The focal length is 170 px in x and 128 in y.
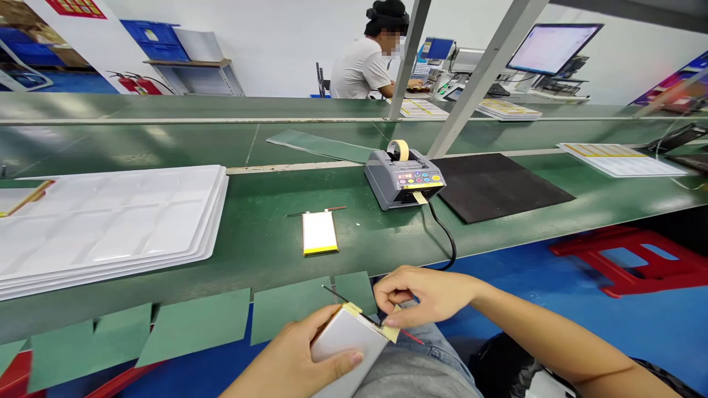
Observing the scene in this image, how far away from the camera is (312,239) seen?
13.49 inches

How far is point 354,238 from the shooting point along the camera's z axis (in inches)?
14.57

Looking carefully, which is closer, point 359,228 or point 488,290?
point 488,290

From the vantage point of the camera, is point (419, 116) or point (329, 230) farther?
point (419, 116)

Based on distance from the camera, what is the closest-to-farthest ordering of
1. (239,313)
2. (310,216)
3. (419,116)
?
(239,313) < (310,216) < (419,116)

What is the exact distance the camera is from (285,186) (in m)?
0.470

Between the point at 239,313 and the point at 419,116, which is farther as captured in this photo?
the point at 419,116

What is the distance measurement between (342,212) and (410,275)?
9.89 inches

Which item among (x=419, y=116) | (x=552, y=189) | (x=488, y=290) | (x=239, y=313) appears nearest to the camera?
(x=488, y=290)

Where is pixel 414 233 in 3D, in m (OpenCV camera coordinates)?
(0.122, 0.110, 0.401)

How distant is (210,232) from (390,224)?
14.70 inches

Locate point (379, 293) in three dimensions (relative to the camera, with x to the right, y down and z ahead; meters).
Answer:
(0.021, 0.152, 0.207)

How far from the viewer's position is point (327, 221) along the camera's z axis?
0.382 meters

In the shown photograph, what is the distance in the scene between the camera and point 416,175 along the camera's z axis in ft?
1.135

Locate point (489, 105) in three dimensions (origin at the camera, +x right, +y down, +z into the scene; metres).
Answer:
(0.854, -0.825, 1.157)

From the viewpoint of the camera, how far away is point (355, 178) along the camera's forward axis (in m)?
0.527

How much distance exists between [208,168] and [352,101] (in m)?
1.326

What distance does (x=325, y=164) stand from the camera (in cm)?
55.7

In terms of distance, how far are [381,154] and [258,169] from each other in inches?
14.75

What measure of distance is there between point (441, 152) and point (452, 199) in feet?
0.835

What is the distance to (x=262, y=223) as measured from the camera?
381 mm

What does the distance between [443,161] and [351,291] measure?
61.4cm

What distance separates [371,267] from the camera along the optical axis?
330 mm
